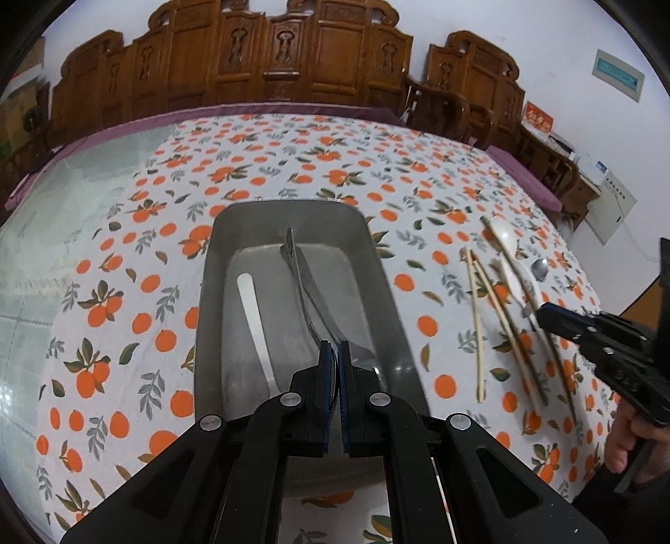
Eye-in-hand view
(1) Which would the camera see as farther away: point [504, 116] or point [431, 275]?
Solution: point [504, 116]
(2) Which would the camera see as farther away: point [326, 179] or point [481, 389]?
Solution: point [326, 179]
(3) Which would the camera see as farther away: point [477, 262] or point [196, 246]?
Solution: point [477, 262]
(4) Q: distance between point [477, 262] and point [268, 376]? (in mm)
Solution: 268 mm
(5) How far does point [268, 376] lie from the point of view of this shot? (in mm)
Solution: 169 mm
